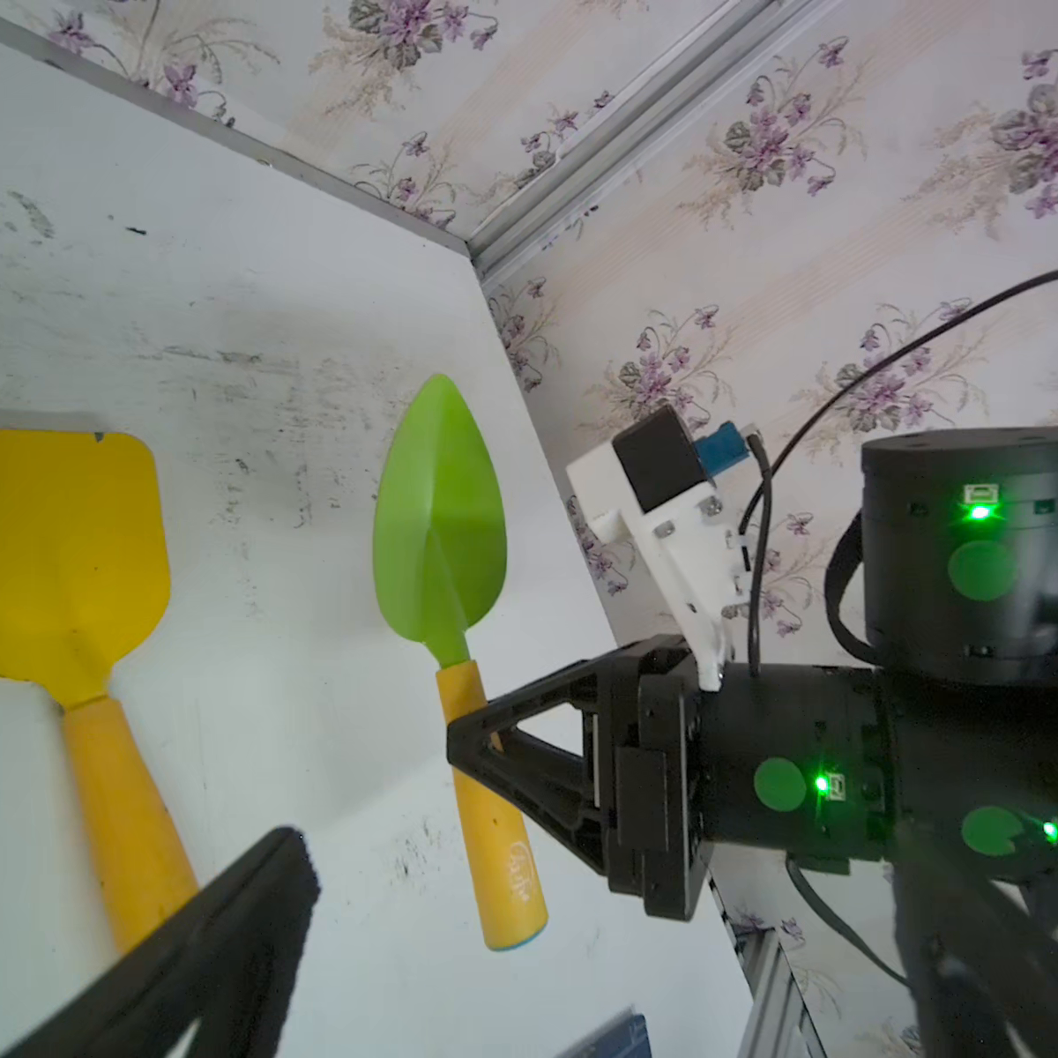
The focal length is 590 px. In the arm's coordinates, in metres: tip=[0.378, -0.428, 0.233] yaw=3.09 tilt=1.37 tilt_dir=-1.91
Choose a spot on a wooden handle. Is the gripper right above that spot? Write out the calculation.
Wooden handle: pixel (144, 872)
Spot straight below the gripper: (48, 985)
Offset right in the picture ≈ 0.005 m
Offset up in the picture ≈ 0.028 m
Picture right, in the arm's axes = (cos(yaw), sin(yaw)) = (cos(3.09), sin(3.09)) = (-0.999, 0.052)
Picture up, in the arm's axes = (-sin(yaw), cos(yaw)) = (-0.052, -0.999)
Move = offset right · picture right + offset up · picture up = 0.005 · (-0.999, 0.052) + 0.028 · (-0.052, -0.999) = (-0.006, -0.028) m
New position = tip + move = (0.378, -0.428) + (-0.006, -0.028) = (0.372, -0.456) m
Distance to move = √((-0.006)² + (-0.028)²) = 0.029 m
Lined up (within 0.02 m)? 0.029 ≥ 0.02, so no
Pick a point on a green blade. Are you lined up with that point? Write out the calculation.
Green blade: pixel (438, 538)
Spot straight below the gripper: (48, 985)
Offset right in the picture ≈ 0.018 m
Offset up in the picture ≈ 0.129 m
Picture right, in the arm's axes = (cos(yaw), sin(yaw)) = (cos(3.09), sin(3.09)) = (-0.999, 0.052)
Picture up, in the arm's axes = (-sin(yaw), cos(yaw)) = (-0.052, -0.999)
Move = offset right · picture right + offset up · picture up = 0.018 · (-0.999, 0.052) + 0.129 · (-0.052, -0.999) = (-0.025, -0.128) m
New position = tip + move = (0.378, -0.428) + (-0.025, -0.128) = (0.353, -0.556) m
Distance to move = √((-0.025)² + (-0.128)²) = 0.130 m
Lined up (within 0.02 m)? 0.130 ≥ 0.02, so no
